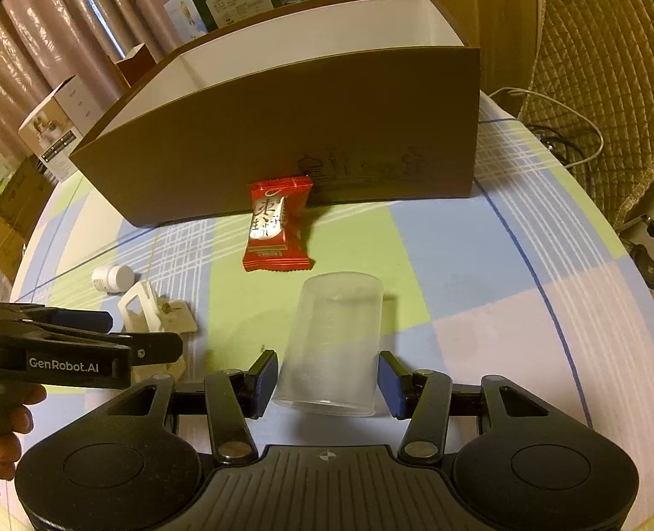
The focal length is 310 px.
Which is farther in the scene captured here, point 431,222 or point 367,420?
point 431,222

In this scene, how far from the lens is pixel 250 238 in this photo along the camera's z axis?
8.47 inches

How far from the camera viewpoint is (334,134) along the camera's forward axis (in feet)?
0.61

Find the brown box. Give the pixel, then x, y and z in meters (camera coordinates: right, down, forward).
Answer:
[286, 137], at (-0.026, -0.083, 0.192)

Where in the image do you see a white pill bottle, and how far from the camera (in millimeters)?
(112, 278), 245 millimeters

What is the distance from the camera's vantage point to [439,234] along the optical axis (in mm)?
206

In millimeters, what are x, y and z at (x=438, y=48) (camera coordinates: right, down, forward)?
(56, -110, 125)

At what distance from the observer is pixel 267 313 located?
20.7cm

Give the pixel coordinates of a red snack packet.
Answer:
(278, 224)

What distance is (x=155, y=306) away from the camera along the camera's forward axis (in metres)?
0.20

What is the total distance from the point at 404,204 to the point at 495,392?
173mm

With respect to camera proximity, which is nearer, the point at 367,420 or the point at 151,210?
the point at 367,420

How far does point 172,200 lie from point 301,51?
253 millimetres

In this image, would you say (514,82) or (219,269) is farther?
(514,82)

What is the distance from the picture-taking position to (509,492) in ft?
0.12

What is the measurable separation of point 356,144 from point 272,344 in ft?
0.45

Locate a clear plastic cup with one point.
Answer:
(332, 345)

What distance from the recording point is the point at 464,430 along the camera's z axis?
12.7cm

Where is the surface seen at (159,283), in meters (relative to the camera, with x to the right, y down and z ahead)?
(-0.150, 0.014, 0.255)

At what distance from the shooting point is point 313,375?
12.3 cm

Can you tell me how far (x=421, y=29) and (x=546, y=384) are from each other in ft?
1.25
